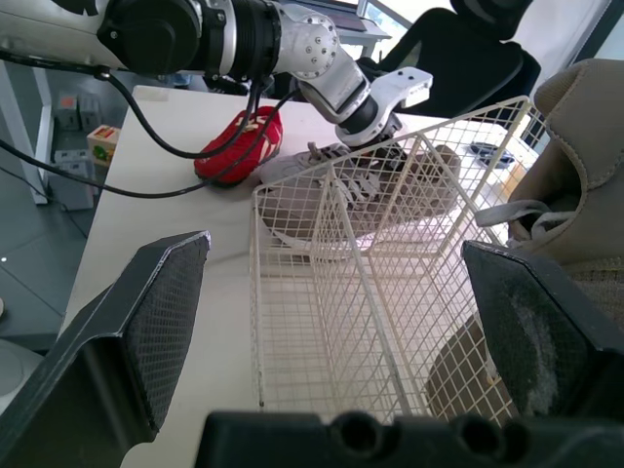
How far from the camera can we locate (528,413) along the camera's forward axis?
0.071 m

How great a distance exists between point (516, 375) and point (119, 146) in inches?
22.00

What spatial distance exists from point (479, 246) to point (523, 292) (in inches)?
0.95

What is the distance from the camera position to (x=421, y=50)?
1.129m

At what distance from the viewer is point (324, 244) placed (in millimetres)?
396

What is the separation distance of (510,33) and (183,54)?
1.019 metres

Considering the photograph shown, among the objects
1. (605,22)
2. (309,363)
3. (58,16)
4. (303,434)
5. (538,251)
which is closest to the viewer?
(303,434)

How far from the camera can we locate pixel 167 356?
0.074 m

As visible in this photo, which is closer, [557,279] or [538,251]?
[557,279]

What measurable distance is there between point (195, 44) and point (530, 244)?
0.816ft

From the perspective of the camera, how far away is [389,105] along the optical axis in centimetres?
40.0

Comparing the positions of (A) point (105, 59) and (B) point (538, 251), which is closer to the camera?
(B) point (538, 251)

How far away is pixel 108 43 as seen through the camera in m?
0.259

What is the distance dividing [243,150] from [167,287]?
442mm

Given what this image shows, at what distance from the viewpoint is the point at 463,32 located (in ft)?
3.467

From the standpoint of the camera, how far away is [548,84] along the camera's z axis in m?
0.159

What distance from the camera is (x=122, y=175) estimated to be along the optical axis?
48.1cm

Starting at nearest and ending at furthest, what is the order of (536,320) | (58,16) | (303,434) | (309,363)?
(303,434) → (536,320) → (58,16) → (309,363)

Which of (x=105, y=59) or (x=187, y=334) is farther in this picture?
(x=105, y=59)

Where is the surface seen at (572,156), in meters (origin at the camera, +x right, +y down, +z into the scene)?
(0.104, -0.029, 0.148)

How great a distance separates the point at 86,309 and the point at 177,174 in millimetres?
466

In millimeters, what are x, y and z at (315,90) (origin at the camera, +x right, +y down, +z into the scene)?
(5, -135, 367)

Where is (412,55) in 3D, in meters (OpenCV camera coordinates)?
(0.313, -0.531, 1.150)
